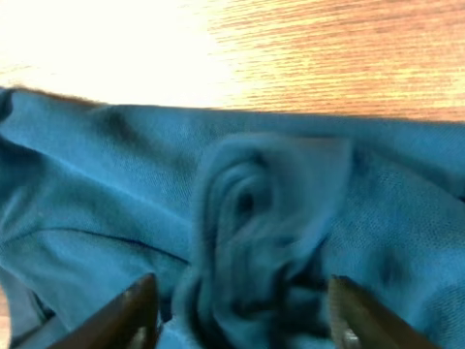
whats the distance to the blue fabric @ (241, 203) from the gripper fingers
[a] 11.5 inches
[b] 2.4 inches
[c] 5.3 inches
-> [b]
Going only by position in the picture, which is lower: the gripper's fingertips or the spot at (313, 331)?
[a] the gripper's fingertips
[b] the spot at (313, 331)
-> [b]
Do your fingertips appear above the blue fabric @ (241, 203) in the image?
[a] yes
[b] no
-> [b]
